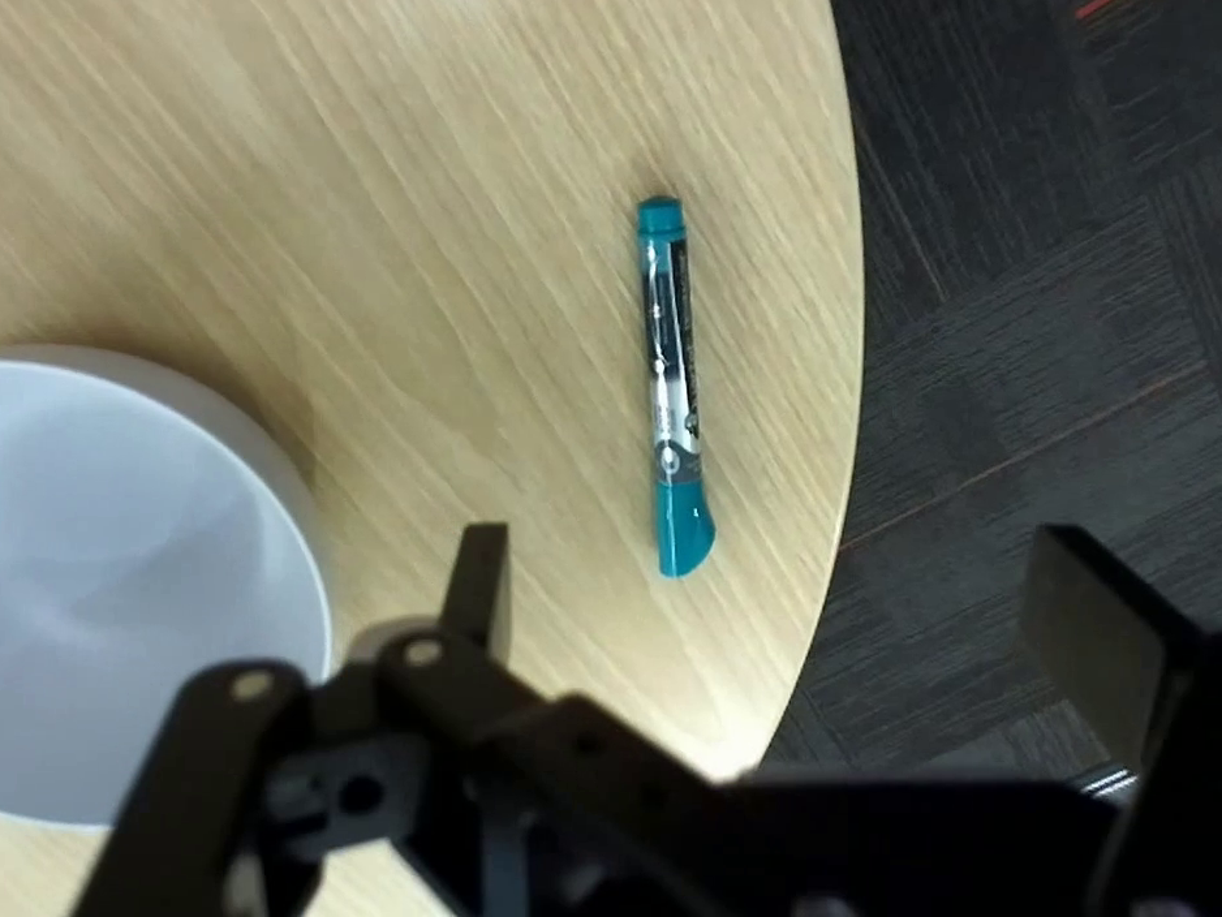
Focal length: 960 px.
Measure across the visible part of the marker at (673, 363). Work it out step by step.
Actual size ≈ 13.4 cm
Edge pixels: (663, 196), (687, 572)
Apparent size = √((687 − 663)² + (572 − 196)²) = 377 px
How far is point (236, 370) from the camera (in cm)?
33.1
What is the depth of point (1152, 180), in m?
0.989
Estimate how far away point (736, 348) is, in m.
0.332
